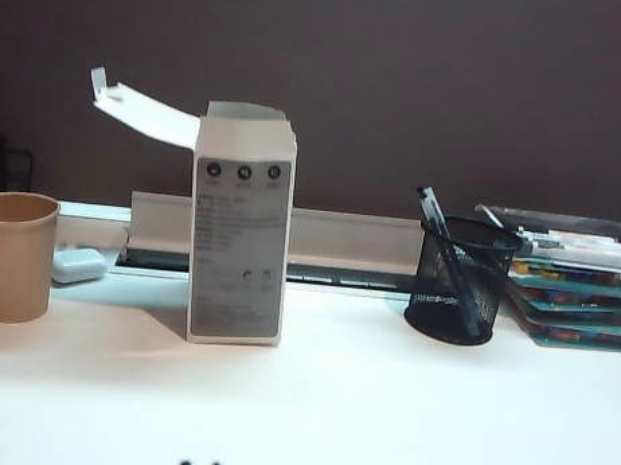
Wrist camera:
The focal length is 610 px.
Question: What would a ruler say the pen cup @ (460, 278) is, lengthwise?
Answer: ~0.121 m.

